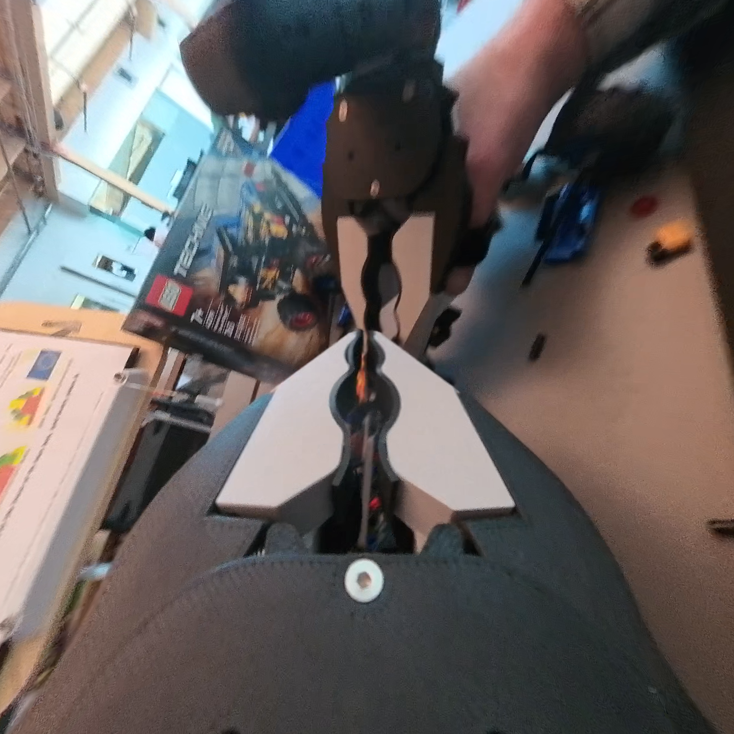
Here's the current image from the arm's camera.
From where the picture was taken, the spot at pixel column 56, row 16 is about 391.6 centimetres away.
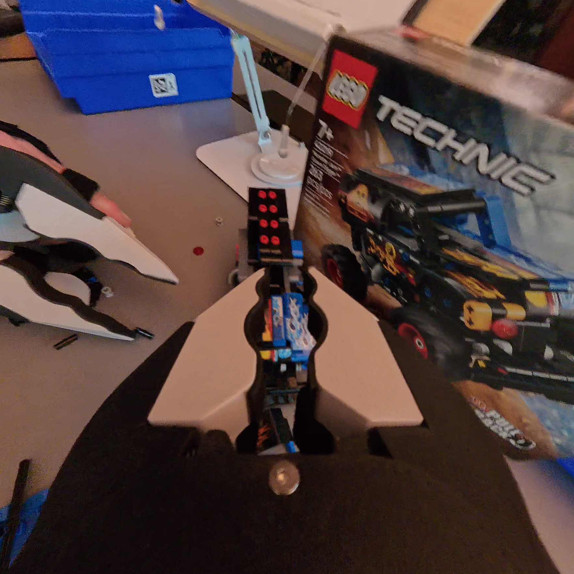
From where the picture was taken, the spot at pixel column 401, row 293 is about 19.8 centimetres away.
